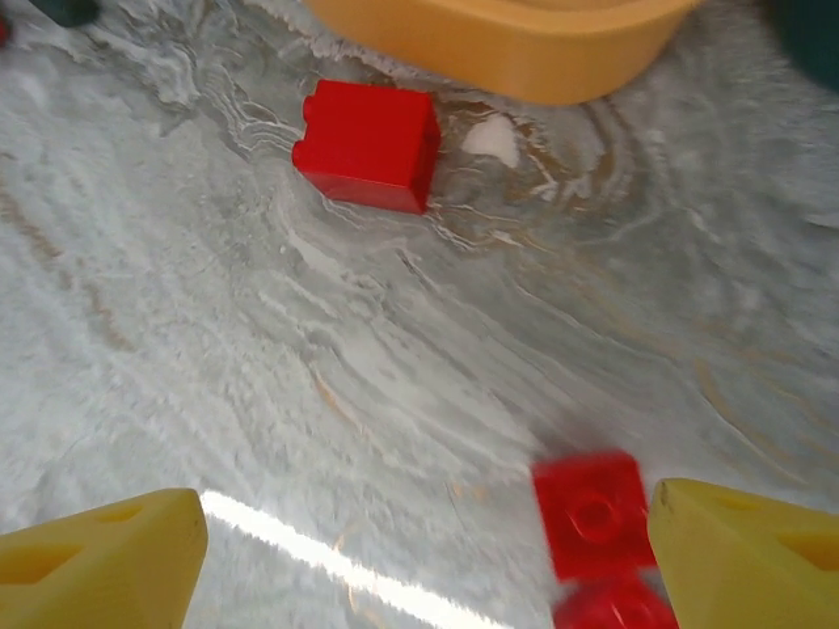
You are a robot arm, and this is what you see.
Query: How far away does the red lego sit from the point where this was shot?
[A] 0.162m
[B] 0.241m
Result: A
Query: For my lab report, what is the width of the red lego?
[A] 0.046m
[B] 0.206m
[C] 0.098m
Result: A
